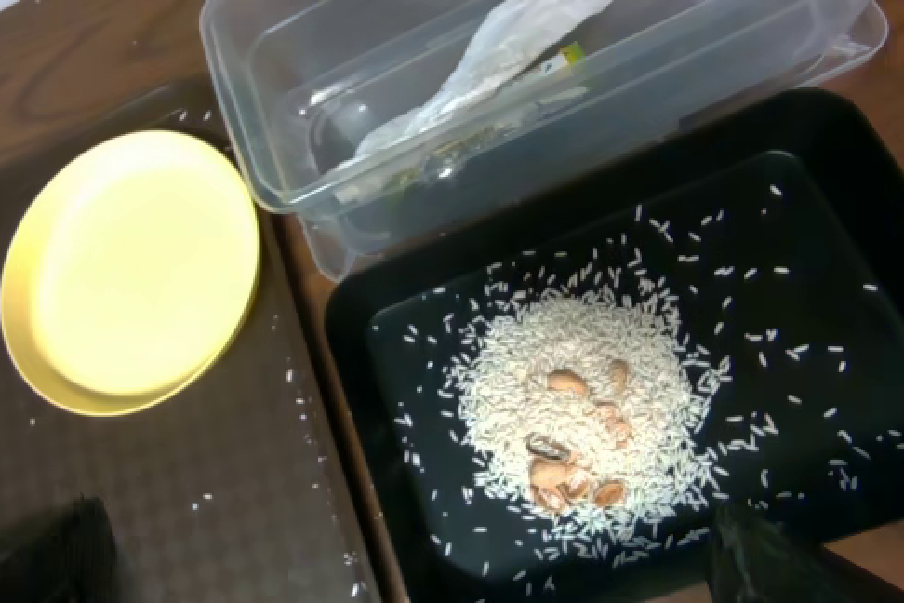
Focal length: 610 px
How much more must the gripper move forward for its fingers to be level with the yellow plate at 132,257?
The yellow plate is 0.302m ahead.

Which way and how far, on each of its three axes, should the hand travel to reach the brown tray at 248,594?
0.084m to the left, 0.194m down and 0.165m forward, relative to the hand.

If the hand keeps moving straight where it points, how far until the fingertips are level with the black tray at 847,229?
0.217m forward.

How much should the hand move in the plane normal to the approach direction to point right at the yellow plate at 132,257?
The alignment correction needed for the yellow plate at 132,257 in the end effector's frame is 0.177m to the left and 0.047m down.

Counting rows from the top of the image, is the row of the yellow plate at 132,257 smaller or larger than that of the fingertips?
The row number is smaller for the yellow plate at 132,257.

